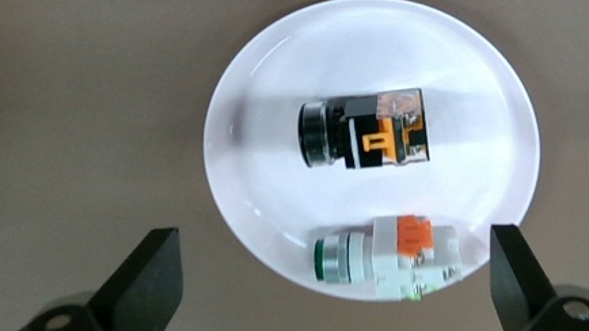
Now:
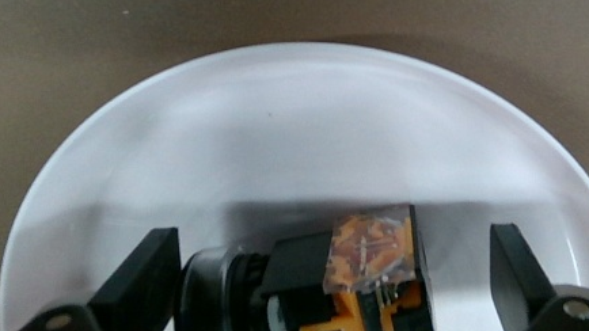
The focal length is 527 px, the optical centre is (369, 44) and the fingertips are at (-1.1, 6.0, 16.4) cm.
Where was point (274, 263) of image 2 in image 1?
[349, 106]
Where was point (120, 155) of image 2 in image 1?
[264, 57]
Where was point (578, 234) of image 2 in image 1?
[512, 114]
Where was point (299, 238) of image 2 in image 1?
[358, 100]
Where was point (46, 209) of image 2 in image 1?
[228, 86]
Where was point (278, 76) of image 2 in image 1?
[352, 15]
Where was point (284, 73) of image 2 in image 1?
[355, 13]
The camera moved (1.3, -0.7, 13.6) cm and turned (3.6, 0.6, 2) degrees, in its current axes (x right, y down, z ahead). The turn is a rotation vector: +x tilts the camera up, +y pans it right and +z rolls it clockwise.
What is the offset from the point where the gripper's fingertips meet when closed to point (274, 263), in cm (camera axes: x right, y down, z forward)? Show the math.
In image 1: (349, 106)
Lens distortion: small
Without the rotation = (349, 106) rotated by (-3.6, -0.6, -2) degrees = (346, 141)
Parallax in y = 141 - 263 = -122 px
Pixels from centre = 141 - 44 = 97 px
Depth = (focal length * move down - pixels from centre * move ahead) / parallax = (527 * (-0.7) - 97 * 13.6) / (-122) = (-368.9 - 1319.2) / (-122) = -1688.1 / (-122) = 13.8 cm
Right of the camera = (x - centre x) * depth / focal length = (274 - 369) * 13.8 / 527 = -2.5 cm
Down from the camera = (y - centre y) * depth / focal length = (263 - 44) * 13.8 / 527 = 5.7 cm
From the fingertips = (right, down, depth) - fingertips = (-2.5, 5.7, 13.8) - (-1.1, 6.0, 16.4) = (-1.4, -0.3, -2.6) cm
Between the fingers? yes
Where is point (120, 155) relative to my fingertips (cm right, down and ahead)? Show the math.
In image 1: (264, 57)
Lens distortion: small
Without the rotation = (264, 57) rotated by (-3.6, -0.6, -2) degrees = (259, 94)
Parallax in x = 259 - 120 = 139 px
Pixels from centre = 259 - 369 = -110 px
Depth = (focal length * move right - pixels from centre * move ahead) / parallax = (527 * 1.3 - (-110) * 13.6) / 139 = (685.1 - (-1496)) / 139 = 2181.1 / 139 = 15.7 cm
Right of the camera = (x - centre x) * depth / focal length = (120 - 369) * 15.7 / 527 = -7.4 cm
Down from the camera = (y - centre y) * depth / focal length = (155 - 44) * 15.7 / 527 = 3.3 cm
From the fingertips = (right, down, depth) - fingertips = (-7.4, 3.3, 15.7) - (-1.1, 6.0, 16.4) = (-6.3, -2.7, -0.7) cm
Between the fingers? no
